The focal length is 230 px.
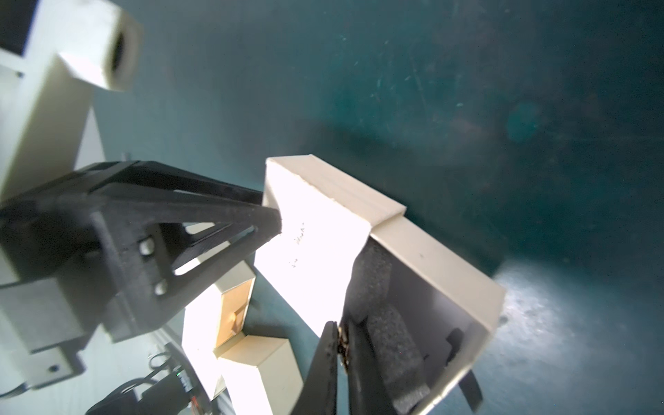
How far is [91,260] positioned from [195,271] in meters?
0.040

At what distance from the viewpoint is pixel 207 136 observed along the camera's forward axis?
0.799ft

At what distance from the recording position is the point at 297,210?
0.438 feet

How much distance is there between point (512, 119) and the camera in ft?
0.322

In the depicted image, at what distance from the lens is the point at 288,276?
14.8cm

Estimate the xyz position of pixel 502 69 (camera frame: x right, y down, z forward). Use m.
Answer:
(0.071, -0.053, 0.097)

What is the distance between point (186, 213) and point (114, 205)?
2.5 centimetres

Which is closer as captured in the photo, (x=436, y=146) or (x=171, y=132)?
(x=436, y=146)

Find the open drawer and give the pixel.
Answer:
(442,265)

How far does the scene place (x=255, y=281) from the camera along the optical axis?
23.9 cm

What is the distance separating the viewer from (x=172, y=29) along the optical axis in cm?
24.9

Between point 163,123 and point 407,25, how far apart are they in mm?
320

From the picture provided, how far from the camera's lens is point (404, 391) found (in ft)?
0.295

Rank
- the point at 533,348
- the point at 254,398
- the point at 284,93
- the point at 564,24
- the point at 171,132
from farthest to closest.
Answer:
the point at 171,132, the point at 254,398, the point at 284,93, the point at 533,348, the point at 564,24

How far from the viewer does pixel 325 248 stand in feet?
0.407

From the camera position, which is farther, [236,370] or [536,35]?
[236,370]

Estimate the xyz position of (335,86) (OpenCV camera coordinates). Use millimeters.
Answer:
(2, -69, 145)

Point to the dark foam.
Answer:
(391, 345)

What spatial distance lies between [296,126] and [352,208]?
0.086 m

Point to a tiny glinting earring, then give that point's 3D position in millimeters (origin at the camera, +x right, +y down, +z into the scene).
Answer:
(342, 347), at (3, 45, 79)
